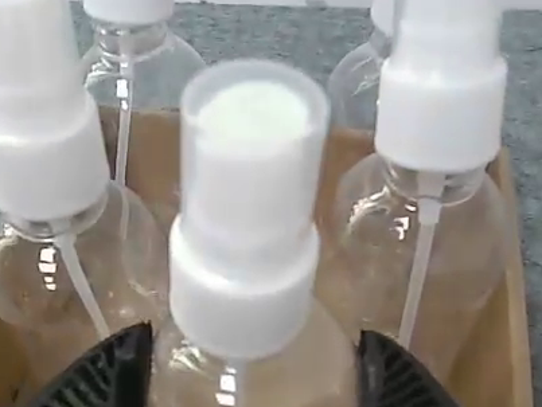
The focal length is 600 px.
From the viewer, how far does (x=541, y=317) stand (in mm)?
257

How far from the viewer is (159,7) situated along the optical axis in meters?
0.19

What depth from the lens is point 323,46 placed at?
0.43 m

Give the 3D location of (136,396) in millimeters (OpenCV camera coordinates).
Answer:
(-25, 36, 109)

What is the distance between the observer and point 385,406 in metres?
0.10

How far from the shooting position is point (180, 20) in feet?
1.48

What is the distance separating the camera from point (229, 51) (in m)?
0.42

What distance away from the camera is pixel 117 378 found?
0.10 meters

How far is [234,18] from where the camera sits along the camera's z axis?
454 millimetres

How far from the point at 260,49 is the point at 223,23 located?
4.4 cm

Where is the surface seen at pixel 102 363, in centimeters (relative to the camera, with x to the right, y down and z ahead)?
(-3.0, 2.9, 10.6)

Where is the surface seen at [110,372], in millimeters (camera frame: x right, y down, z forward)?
(-28, 30, 104)

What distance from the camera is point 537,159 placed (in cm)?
32.6
